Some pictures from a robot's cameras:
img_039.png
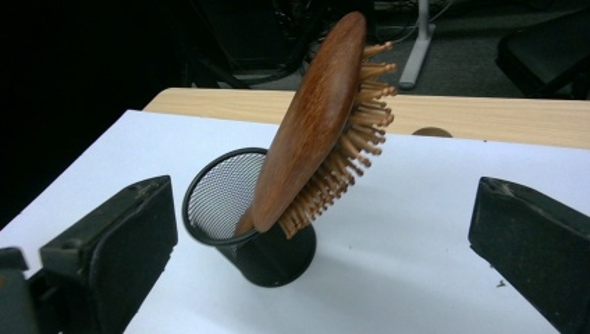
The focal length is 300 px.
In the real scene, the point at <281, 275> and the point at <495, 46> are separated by 155 cm, point to point.
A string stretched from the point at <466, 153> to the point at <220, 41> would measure 154 cm.
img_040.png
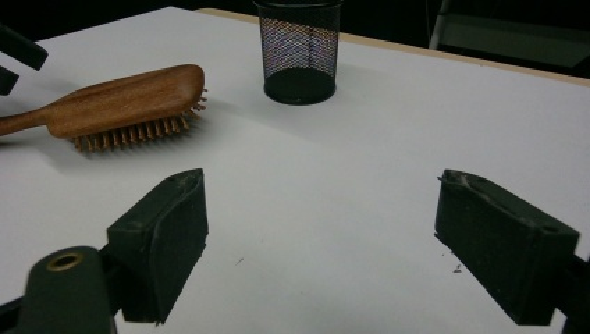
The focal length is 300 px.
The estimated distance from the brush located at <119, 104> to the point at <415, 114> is 27 cm.
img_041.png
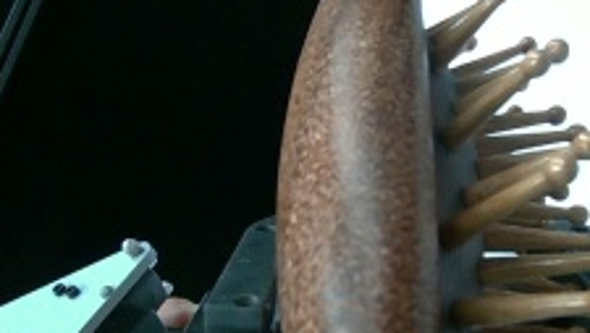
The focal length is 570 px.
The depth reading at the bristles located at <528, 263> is 8 cm.
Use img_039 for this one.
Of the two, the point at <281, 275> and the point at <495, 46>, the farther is the point at <495, 46>.
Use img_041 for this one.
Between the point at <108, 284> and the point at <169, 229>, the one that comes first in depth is the point at <108, 284>.
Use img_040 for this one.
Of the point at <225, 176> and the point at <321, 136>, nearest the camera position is the point at <225, 176>.
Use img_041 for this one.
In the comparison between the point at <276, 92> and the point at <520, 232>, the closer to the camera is the point at <520, 232>.
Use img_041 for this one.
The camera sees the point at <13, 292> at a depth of 119 cm.
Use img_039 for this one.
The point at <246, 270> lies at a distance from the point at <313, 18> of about 180 cm.
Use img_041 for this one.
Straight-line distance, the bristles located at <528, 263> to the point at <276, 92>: 130 cm.
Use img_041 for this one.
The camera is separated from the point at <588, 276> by 8 cm.
